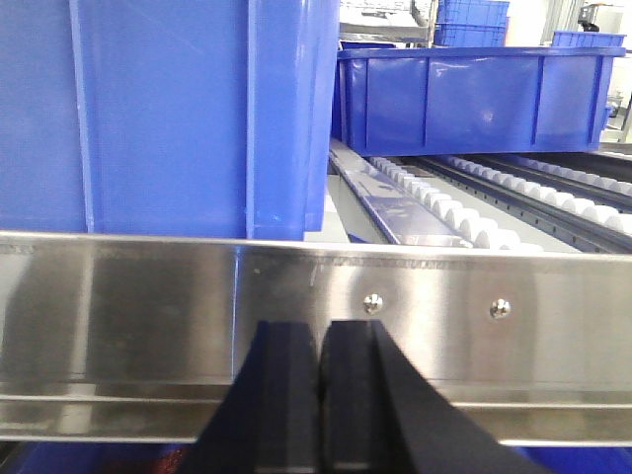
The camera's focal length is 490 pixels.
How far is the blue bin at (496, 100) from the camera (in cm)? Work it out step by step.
True span ≈ 47.7 cm
Edges: (340, 103), (605, 98)
Apparent span = √((605 - 340)² + (103 - 98)²) = 265 px
Distance = focal length · true span / apparent span = 490 · 47.7 / 265 = 88.2 cm
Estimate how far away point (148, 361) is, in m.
0.226
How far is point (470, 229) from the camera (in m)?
0.356
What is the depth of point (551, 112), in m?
0.875
